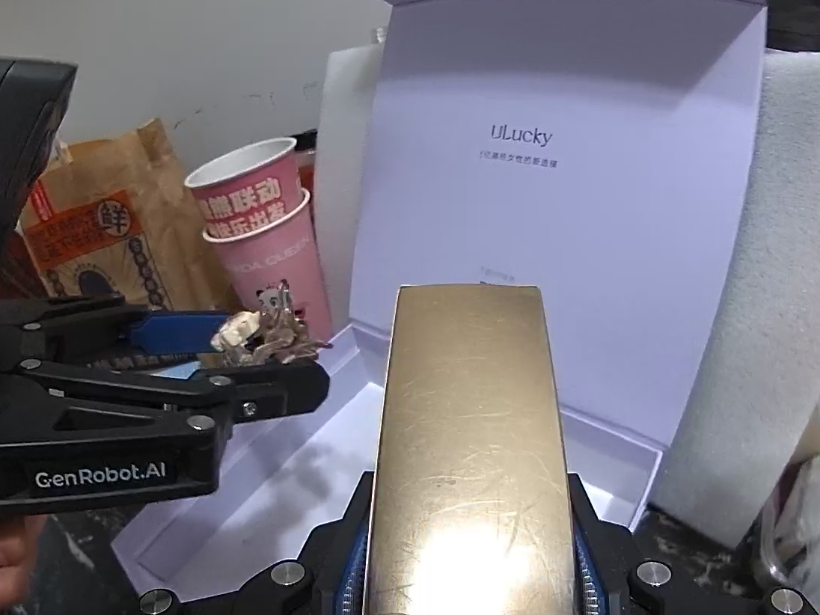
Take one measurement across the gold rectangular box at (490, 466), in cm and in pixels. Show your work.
True size ≈ 4.2 cm
Opposite edges: (376, 466), (565, 466)
Size in the image = 565 − 376 = 189 px
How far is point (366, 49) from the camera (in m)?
0.254
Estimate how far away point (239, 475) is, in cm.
26.7
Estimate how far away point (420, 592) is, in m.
0.080
